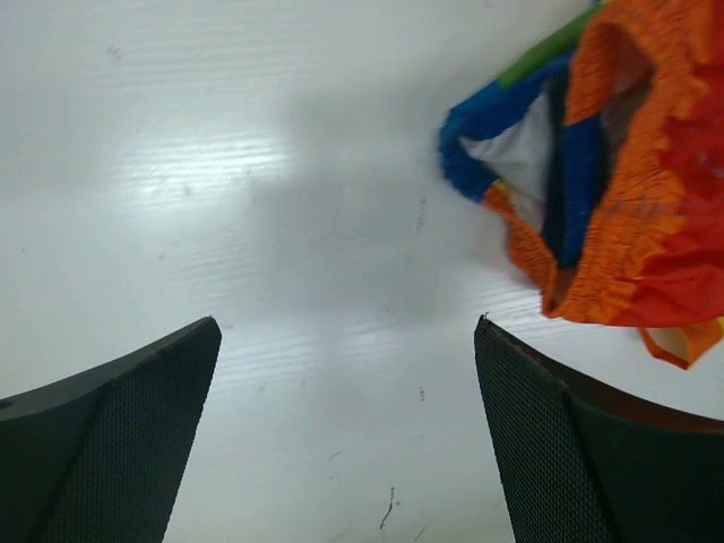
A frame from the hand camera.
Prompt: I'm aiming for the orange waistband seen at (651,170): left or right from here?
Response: Right.

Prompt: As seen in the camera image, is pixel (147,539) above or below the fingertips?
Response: Below.

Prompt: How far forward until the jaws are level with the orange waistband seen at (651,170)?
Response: 97 mm.

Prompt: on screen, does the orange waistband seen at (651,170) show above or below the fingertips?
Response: Above.

